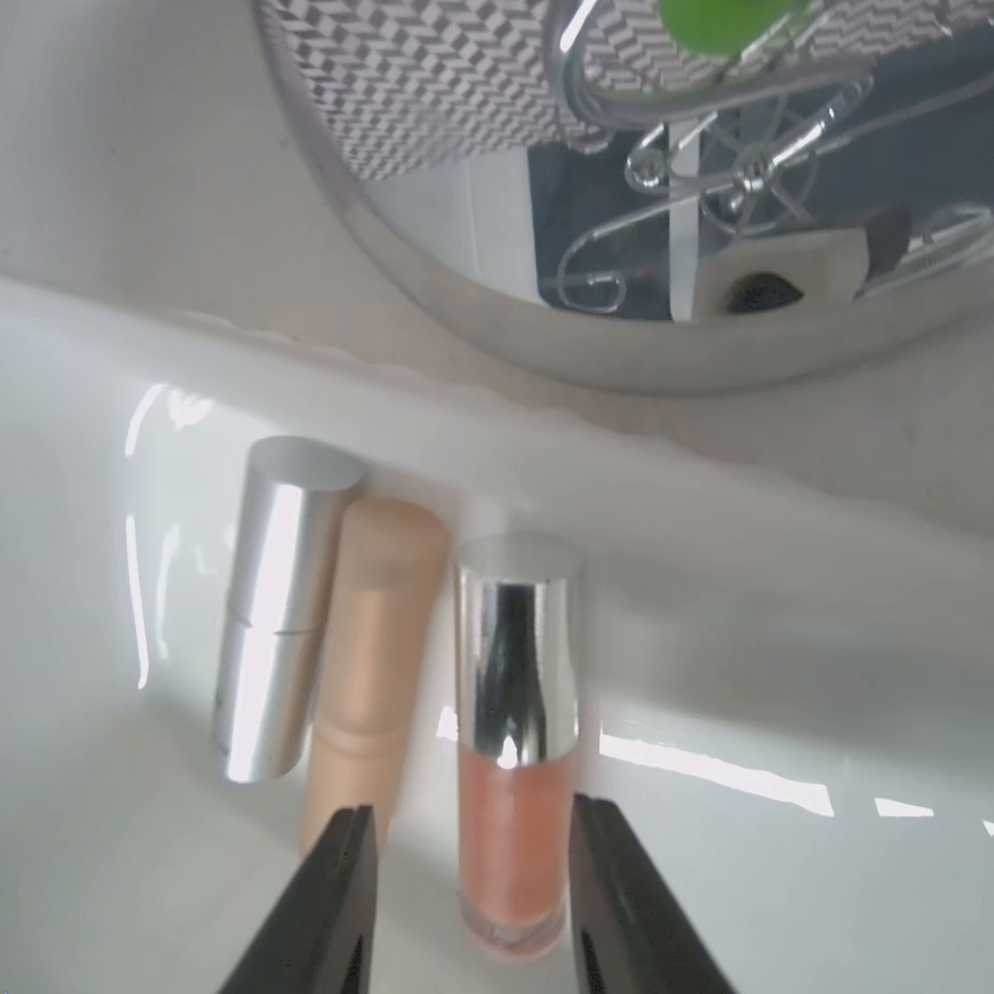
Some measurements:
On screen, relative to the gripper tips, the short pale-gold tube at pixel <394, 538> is higher.
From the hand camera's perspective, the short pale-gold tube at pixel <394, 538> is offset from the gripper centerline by 0.03m up.
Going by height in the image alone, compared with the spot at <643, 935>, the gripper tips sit higher.
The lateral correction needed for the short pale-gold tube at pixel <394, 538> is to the left.
